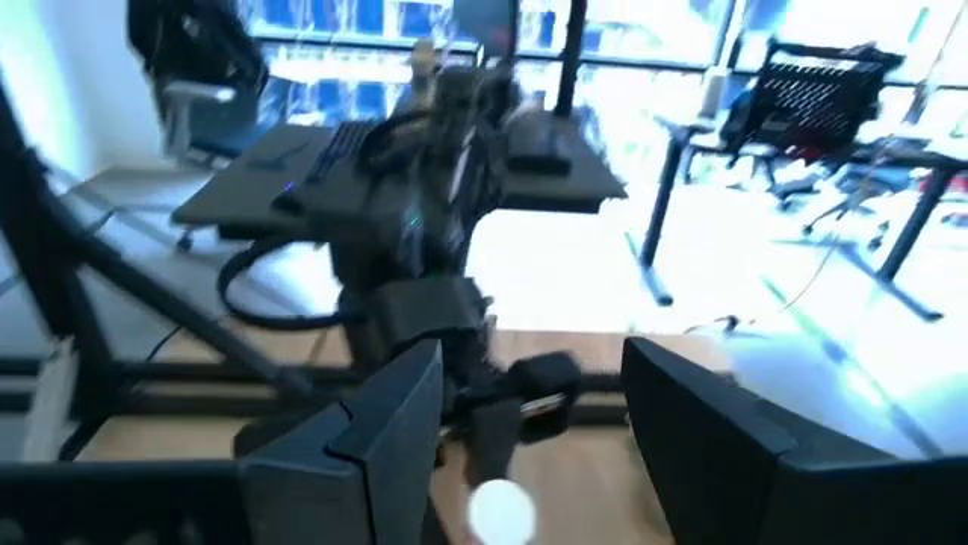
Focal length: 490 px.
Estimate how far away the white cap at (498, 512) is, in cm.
23.0
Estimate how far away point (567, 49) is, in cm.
118.9
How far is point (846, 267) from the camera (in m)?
2.913
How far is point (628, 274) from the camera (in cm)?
261.0
